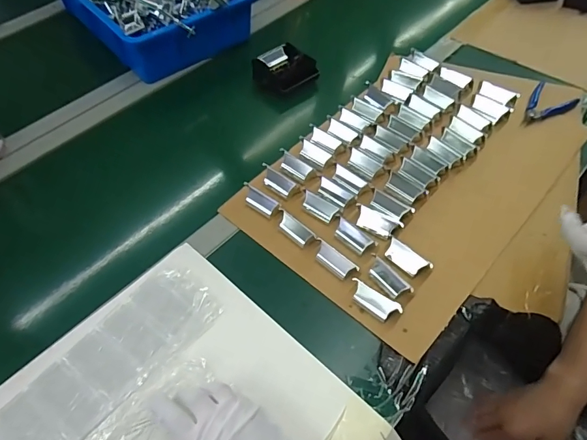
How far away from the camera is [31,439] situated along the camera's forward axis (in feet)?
1.23

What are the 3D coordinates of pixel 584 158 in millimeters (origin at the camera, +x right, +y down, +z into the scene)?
(444, -92, 674)

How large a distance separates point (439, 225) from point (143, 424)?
0.45m

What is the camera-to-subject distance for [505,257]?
548mm

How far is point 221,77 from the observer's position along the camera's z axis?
0.88m

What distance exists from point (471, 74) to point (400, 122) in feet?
0.58

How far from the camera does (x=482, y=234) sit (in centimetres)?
56.5

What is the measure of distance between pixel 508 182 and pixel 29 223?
2.816 ft

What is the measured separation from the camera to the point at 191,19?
73.0 centimetres

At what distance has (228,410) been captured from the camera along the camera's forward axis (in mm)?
360

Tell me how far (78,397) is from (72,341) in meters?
0.07

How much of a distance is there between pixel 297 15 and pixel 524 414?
0.95m

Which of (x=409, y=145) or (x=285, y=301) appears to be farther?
(x=409, y=145)

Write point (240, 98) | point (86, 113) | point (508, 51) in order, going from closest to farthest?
point (86, 113) → point (508, 51) → point (240, 98)

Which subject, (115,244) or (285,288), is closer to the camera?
(285,288)

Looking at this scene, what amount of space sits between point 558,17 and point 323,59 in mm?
547

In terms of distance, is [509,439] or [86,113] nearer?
[509,439]

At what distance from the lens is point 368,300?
1.602 feet

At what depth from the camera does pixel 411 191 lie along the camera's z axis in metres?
0.60

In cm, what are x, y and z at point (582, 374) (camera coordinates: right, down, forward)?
(39.0, 21.3, 57.1)

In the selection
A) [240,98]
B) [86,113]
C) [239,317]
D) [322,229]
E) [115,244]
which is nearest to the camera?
[239,317]

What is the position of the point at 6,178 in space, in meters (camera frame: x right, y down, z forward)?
(-0.474, -0.068, 0.635)

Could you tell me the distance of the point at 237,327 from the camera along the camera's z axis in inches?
18.57
